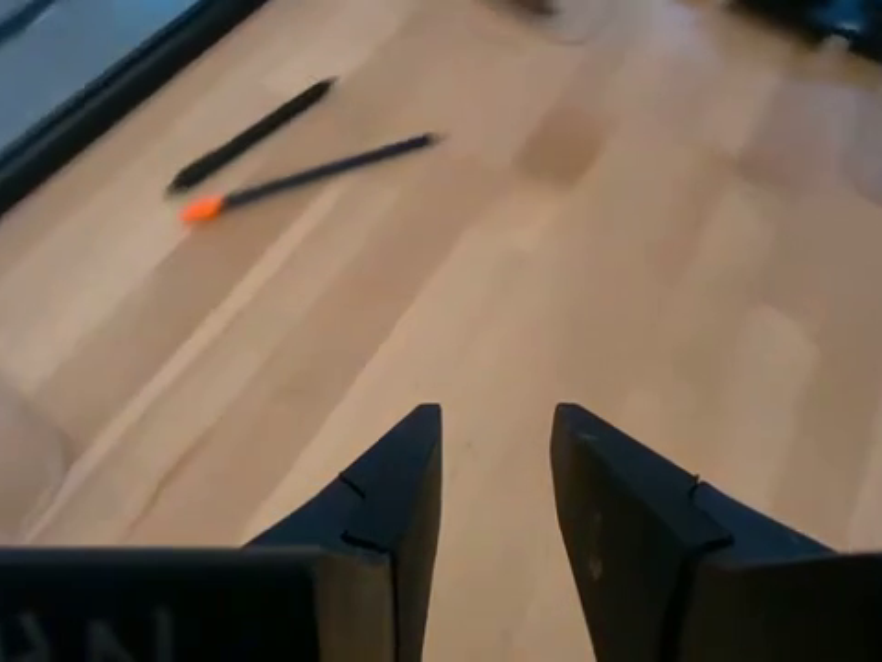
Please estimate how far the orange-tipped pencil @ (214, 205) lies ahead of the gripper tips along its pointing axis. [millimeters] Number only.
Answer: 287
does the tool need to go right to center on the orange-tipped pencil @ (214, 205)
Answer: no
